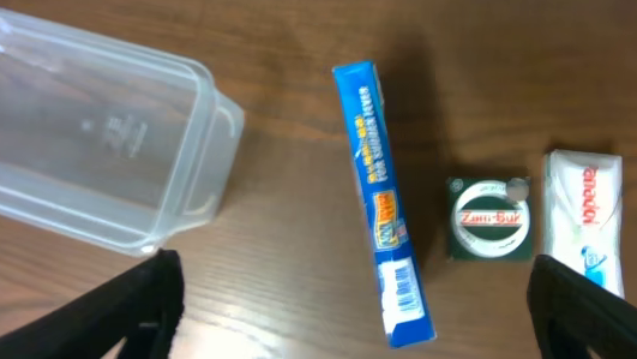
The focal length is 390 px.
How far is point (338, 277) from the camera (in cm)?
32.7
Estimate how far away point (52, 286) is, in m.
0.35
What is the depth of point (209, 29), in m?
0.37
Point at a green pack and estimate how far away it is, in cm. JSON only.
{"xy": [491, 219], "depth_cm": 29.6}
